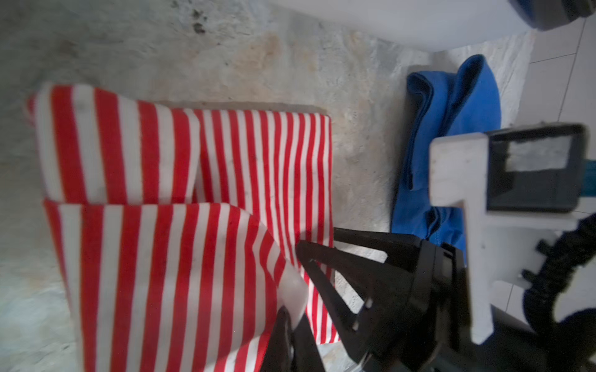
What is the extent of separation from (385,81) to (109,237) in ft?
0.76

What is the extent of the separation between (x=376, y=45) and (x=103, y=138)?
20.4 cm

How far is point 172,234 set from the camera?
0.11 meters

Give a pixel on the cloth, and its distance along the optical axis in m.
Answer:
(161,257), 0.111 m

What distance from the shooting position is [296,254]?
0.550 feet

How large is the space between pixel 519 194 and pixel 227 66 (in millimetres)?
162

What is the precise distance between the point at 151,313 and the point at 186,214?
0.05m

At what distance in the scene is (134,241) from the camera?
10.4 centimetres

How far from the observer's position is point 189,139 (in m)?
0.11

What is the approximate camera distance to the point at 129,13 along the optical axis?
0.10 meters

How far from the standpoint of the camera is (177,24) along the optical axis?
0.349 ft

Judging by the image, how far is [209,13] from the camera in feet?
0.37

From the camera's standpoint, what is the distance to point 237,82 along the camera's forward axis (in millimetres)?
127

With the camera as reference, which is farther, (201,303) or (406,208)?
(406,208)

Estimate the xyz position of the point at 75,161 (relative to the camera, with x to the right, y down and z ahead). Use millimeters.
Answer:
(-93, -14, 90)

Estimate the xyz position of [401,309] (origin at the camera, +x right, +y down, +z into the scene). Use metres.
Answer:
(0.059, 0.056, 0.110)

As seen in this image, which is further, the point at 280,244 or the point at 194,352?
the point at 280,244

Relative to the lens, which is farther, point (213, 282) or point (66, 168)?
point (213, 282)
